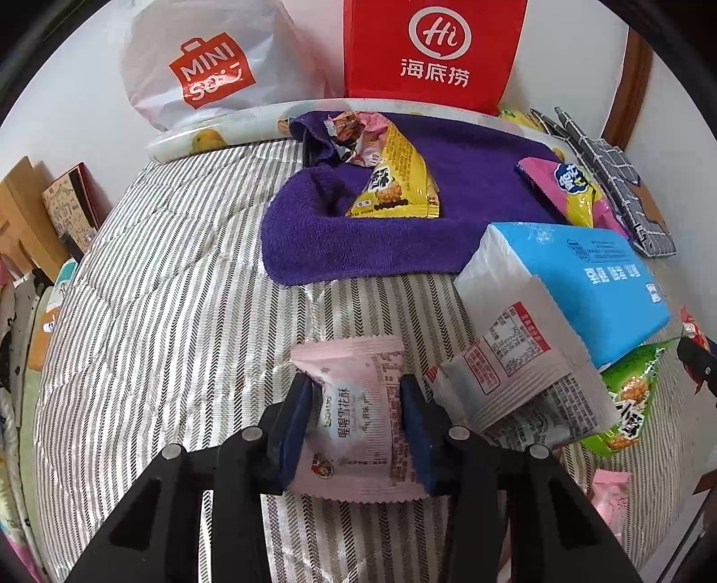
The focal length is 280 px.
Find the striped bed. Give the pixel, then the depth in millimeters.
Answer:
[170,286], 158 millimeters

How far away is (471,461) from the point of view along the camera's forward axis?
6.4cm

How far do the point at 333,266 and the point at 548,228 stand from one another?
0.404 ft

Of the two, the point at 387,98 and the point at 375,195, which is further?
the point at 387,98

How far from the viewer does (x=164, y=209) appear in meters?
0.208

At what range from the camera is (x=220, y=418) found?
0.118 metres

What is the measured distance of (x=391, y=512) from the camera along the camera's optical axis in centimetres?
9.7

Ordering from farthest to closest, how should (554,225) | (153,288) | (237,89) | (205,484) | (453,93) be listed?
(453,93) → (237,89) → (153,288) → (554,225) → (205,484)

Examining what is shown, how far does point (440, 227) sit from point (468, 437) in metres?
0.108

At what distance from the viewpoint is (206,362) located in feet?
0.435

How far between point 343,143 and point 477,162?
16.1cm

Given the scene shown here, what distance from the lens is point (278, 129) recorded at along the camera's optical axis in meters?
0.254

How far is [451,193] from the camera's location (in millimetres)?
217

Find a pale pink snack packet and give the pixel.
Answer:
(359, 417)

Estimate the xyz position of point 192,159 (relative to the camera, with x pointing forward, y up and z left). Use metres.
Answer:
(0.257, 0.187, 0.199)

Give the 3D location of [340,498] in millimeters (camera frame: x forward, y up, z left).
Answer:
(94, -76, 6)

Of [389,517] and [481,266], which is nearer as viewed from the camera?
[389,517]

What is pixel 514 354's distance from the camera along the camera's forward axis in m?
0.089

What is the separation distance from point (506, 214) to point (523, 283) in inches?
5.64
